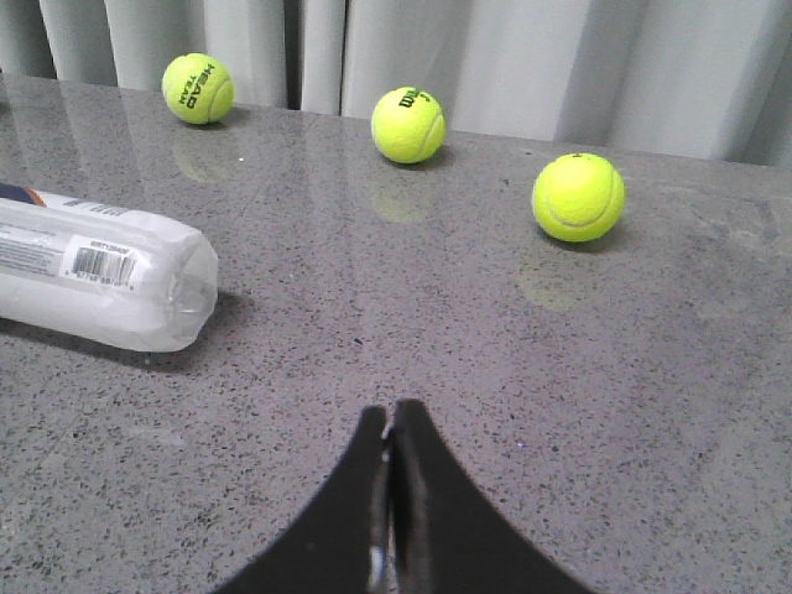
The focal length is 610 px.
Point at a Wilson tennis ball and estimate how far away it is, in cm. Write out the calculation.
Pixel: (408, 120)
Opposite edges: (408, 87), (408, 162)
Span in the image = 162 - 87 = 75 px
True span ≈ 6.6 cm
Depth = focal length · true span / span in the image = 610 · 6.6 / 75 = 53.7 cm
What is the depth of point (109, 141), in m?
0.572
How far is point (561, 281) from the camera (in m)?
0.432
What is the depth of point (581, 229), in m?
0.451
